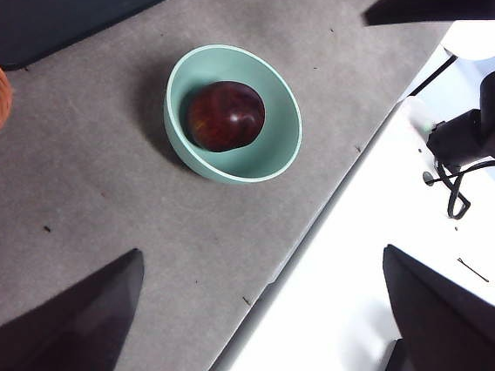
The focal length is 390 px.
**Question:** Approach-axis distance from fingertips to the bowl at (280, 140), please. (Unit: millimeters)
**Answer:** 238 mm

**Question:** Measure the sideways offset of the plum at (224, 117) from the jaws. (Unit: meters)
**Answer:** left 0.033 m

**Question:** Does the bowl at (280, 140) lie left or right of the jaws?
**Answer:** right

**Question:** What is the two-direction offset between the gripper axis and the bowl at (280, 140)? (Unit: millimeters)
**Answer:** right 13 mm and down 36 mm

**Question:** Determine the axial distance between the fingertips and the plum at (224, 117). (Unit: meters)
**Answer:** 0.199 m

